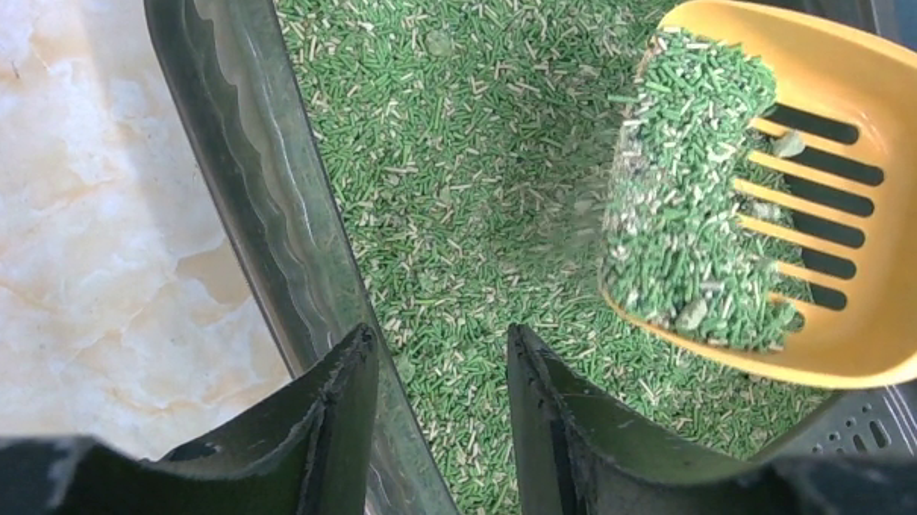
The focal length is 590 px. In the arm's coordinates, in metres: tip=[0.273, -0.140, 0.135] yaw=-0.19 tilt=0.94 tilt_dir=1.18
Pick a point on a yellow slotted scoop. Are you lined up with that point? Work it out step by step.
Yellow slotted scoop: pixel (845, 74)
Going straight down, the gripper lands at: (382, 320)
Gap right in the picture ≈ 0.126 m
Gap up in the picture ≈ 0.077 m
Picture right, in the arm's axes = (cos(yaw), sin(yaw)) = (cos(-0.19), sin(-0.19)) = (0.982, -0.189)
Picture up, in the arm's axes = (-sin(yaw), cos(yaw)) = (0.189, 0.982)
Move = gap right * picture right + gap up * picture up = 0.126 * (0.982, -0.189) + 0.077 * (0.189, 0.982) = (0.138, 0.052) m
New position = tip + move = (0.273, -0.140) + (0.138, 0.052) = (0.411, -0.088) m
Distance to move = sqrt(0.138^2 + 0.052^2) = 0.147 m
Lined up (within 0.02 m)? 0.147 >= 0.02, so no
